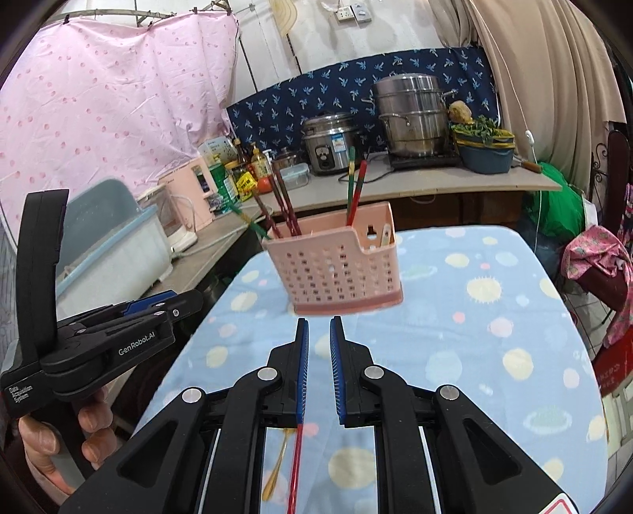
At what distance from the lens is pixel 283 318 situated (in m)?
0.419

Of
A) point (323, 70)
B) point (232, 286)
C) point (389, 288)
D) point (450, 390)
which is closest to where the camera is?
point (450, 390)

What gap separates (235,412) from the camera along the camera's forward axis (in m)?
0.058

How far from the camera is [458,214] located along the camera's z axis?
77.6cm

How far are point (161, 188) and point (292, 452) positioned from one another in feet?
2.478

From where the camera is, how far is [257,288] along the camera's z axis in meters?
0.522

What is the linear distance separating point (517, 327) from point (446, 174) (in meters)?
0.640

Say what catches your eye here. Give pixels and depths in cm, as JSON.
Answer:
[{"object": "pink perforated utensil holder", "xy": [336, 269], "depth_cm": 34.4}, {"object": "red chopstick", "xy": [295, 467], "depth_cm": 20.1}]

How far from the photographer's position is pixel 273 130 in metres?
1.206

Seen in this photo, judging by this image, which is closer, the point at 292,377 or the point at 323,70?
the point at 292,377

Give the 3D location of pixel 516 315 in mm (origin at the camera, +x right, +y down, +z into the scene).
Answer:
(288, 72, 263)

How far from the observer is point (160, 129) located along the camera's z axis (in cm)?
74.4

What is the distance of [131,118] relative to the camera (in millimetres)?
590

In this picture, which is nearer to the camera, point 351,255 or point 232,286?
point 351,255

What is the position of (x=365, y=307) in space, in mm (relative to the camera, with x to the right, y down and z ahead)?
(75, 66, 378)

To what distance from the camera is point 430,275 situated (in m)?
0.396

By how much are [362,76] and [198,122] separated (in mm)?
843

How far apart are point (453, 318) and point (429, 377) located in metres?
0.101
